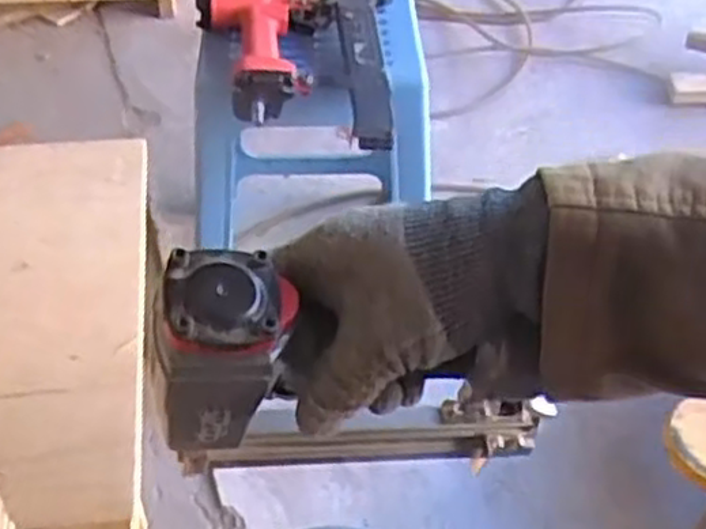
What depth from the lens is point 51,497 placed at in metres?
0.54

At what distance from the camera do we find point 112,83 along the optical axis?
5.799 ft

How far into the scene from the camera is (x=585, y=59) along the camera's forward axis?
1744 millimetres

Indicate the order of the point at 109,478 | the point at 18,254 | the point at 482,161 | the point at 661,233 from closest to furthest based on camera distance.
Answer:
the point at 661,233
the point at 109,478
the point at 18,254
the point at 482,161

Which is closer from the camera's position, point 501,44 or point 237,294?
point 237,294

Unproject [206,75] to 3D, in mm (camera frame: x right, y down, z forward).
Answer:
(-178, -226, 1127)

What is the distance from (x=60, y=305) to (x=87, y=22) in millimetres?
1324

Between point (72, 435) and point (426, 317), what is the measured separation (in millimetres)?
277

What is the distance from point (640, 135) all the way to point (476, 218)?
1.39 metres

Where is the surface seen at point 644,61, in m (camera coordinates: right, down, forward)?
(0.512, -0.358, 1.722)

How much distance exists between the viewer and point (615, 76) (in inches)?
67.69

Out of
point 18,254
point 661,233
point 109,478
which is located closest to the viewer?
point 661,233

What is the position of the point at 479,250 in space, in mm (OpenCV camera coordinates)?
(54, -5, 411)

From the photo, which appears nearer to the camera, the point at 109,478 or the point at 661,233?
the point at 661,233

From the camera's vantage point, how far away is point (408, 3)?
3.781 feet

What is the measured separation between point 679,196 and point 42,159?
0.52 meters

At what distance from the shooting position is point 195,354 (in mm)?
395

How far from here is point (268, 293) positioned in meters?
0.41

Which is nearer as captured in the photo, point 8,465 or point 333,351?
point 333,351

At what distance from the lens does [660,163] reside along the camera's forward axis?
0.41 meters

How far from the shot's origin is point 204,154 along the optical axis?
1.15 meters

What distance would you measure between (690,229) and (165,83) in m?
1.45

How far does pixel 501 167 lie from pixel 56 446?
119.5 cm
